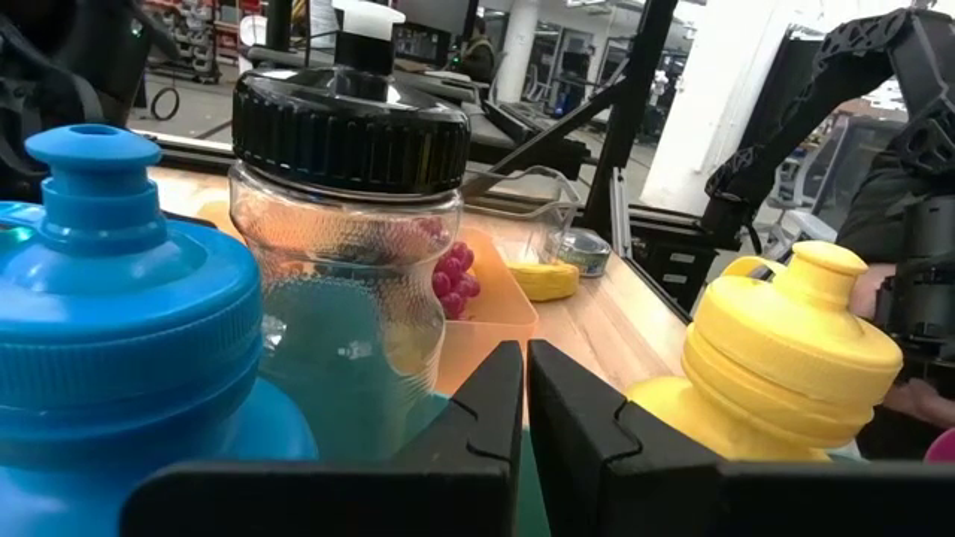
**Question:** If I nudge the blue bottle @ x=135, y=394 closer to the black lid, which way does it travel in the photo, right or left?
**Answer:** right

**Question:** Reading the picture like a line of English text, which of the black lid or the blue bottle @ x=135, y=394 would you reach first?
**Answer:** the blue bottle

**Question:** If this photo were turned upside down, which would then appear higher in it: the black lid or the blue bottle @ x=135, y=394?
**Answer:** the blue bottle

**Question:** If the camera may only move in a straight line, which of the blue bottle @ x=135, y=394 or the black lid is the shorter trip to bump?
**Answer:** the blue bottle

